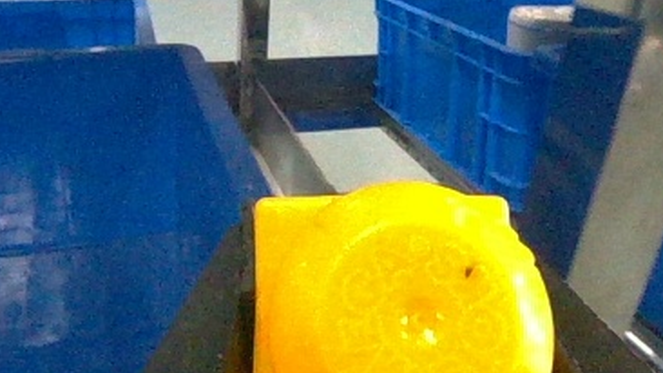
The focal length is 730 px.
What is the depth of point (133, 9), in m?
0.965
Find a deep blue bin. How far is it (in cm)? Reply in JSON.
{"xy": [109, 20], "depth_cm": 96.9}
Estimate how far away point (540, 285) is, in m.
0.070
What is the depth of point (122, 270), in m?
0.576
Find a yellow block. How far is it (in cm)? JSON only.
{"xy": [403, 363], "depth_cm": 6.3}
